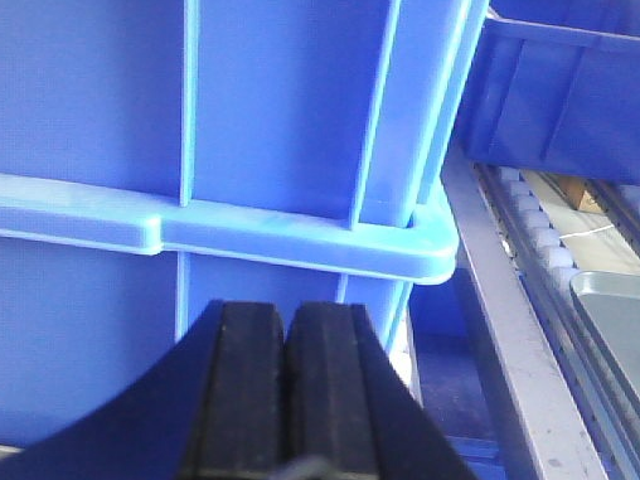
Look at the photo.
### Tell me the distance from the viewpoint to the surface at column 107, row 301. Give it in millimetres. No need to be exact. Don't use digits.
Two hundred sixty-three millimetres

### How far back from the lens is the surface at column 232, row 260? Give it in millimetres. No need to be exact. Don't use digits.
Two hundred fifty-two millimetres

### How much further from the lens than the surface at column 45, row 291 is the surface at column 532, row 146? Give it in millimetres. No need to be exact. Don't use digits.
Four hundred forty-two millimetres

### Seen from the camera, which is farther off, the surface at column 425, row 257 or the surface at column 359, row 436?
The surface at column 425, row 257

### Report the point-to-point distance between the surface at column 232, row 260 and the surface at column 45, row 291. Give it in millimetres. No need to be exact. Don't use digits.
Eighty-three millimetres

